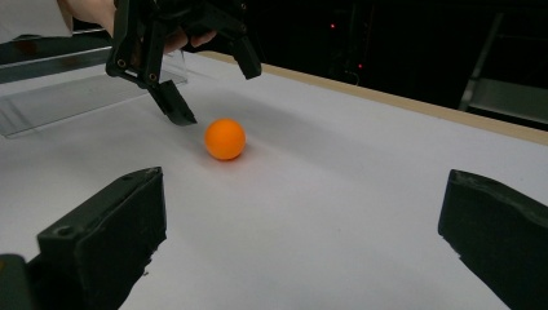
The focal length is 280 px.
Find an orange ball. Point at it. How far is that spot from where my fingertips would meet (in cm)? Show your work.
Where the fingertips would meet: at (295, 171), depth ~ 11.2 cm
Orange ball: at (225, 132), depth ~ 26.0 cm
Forward = object depth - fingertip depth = 26.0 - 11.2 = 14.8 cm
Right of the fingertips ~ -5.3 cm
Down from the fingertips ~ -2.7 cm
Straight-line distance = sqrt(forward**2 + right**2 + down**2) = sqrt(14.8**2 + (-5.3)**2 + (-2.7)**2) = 16.0 cm
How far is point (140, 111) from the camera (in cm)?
37.9
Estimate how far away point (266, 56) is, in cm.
155.1
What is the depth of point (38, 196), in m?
0.240
